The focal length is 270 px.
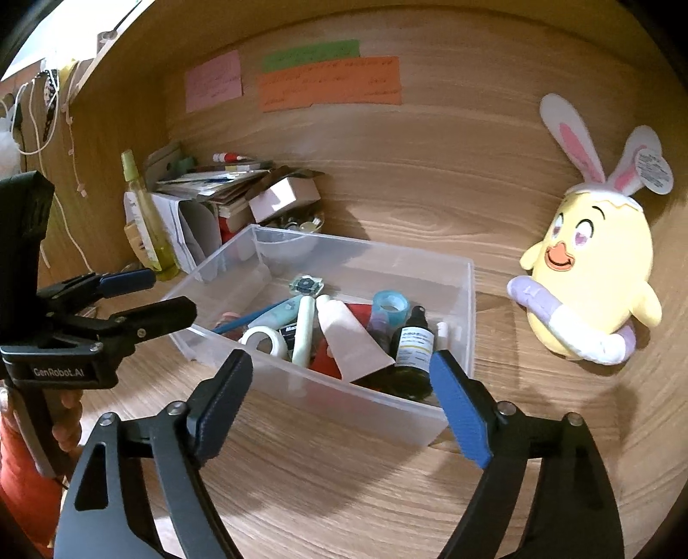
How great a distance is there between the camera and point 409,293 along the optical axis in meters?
0.281

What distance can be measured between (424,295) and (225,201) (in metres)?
0.270

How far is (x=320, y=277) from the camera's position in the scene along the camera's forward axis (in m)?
0.316

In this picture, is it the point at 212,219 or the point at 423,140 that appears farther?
the point at 212,219

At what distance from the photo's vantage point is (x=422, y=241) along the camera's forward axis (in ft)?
1.165

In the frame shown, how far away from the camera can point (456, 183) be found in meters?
0.290

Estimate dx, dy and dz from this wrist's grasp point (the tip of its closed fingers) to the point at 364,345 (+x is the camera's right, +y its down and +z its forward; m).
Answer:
(0.017, 0.003, 0.047)

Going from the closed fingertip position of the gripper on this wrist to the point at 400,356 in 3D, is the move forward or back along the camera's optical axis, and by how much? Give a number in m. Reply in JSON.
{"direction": "forward", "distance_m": 0.063}

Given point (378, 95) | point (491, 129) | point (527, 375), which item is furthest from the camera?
point (378, 95)

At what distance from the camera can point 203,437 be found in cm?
6.1

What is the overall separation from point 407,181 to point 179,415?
0.334 meters

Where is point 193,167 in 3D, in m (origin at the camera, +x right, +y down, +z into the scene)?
(-0.280, -0.228, 0.421)

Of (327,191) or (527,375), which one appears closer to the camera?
(527,375)

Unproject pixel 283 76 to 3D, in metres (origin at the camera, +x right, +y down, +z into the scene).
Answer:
(-0.077, -0.291, 0.279)

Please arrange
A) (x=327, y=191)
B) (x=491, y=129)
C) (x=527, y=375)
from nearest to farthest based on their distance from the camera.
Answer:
(x=527, y=375)
(x=491, y=129)
(x=327, y=191)

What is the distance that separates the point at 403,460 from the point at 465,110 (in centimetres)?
35.1

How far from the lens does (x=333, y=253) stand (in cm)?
28.7

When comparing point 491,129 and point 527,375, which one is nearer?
point 527,375

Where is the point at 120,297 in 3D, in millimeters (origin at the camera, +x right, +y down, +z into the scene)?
(-374, 20, 343)

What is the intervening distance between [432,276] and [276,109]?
0.311 metres

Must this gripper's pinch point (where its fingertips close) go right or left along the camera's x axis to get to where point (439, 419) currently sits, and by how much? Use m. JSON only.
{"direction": "right", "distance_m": 0.056}

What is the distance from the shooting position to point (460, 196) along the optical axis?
0.971ft

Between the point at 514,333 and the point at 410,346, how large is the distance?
0.491 ft

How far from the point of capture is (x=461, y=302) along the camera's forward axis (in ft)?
0.763

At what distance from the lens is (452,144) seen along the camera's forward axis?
0.262 metres

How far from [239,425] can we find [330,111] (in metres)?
0.368

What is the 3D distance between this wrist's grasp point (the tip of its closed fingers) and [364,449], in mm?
102
